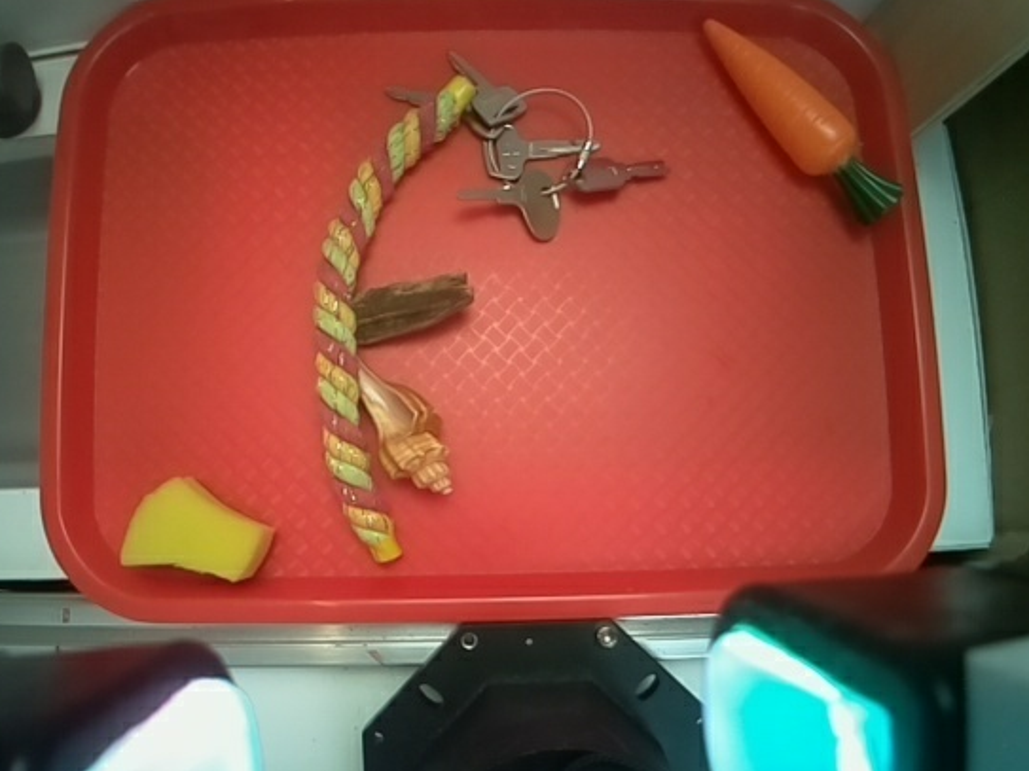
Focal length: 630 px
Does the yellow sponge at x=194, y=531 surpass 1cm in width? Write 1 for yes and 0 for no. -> 1
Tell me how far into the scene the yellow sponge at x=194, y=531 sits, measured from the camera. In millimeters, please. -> 261mm
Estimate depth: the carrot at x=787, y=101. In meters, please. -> 0.280m
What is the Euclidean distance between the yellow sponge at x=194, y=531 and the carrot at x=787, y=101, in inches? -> 13.0in
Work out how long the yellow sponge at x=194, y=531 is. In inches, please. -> 2.5in
